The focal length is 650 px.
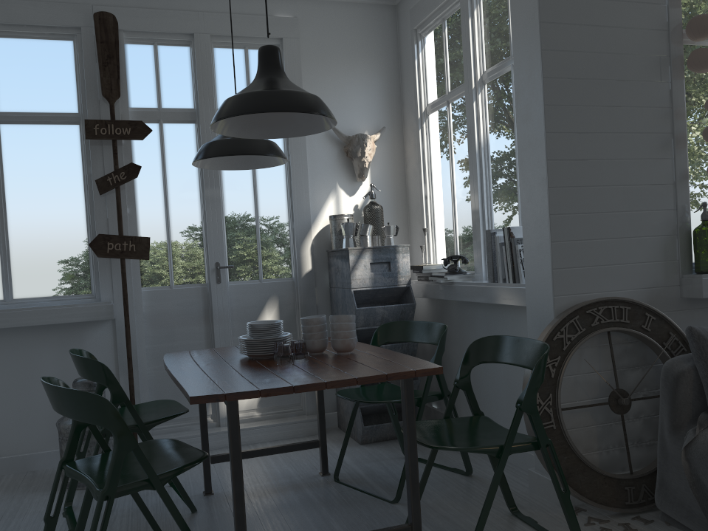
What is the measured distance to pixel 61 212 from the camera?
5022mm

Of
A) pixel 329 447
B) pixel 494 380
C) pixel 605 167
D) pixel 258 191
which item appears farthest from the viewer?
pixel 258 191

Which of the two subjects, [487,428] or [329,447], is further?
[329,447]

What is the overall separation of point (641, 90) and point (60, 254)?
13.7 ft

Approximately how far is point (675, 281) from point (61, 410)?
10.9 ft

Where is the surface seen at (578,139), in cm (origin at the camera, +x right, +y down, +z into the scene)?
(124, -70, 362)

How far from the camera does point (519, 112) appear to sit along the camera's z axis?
149 inches

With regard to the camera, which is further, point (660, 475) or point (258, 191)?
point (258, 191)

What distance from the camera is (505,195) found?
14.5 ft

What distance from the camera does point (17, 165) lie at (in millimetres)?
4932

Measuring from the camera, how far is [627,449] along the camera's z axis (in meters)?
3.49

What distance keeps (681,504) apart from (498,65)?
9.38 feet

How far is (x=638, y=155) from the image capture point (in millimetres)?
3749

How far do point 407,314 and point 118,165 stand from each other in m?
2.48

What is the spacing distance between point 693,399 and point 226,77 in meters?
4.14

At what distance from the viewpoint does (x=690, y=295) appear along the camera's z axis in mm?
3760

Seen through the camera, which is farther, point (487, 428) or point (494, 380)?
point (494, 380)

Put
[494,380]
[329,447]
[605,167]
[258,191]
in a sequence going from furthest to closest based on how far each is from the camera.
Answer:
[258,191]
[329,447]
[494,380]
[605,167]

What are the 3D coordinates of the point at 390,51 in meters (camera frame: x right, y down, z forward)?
(0.32, -1.88, 5.81)

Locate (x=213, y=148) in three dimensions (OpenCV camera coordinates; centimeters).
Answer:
(-90, -75, 424)

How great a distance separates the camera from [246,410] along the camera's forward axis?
5.43 meters

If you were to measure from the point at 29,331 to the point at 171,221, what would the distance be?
1331 millimetres

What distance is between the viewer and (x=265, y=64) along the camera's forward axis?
131 inches
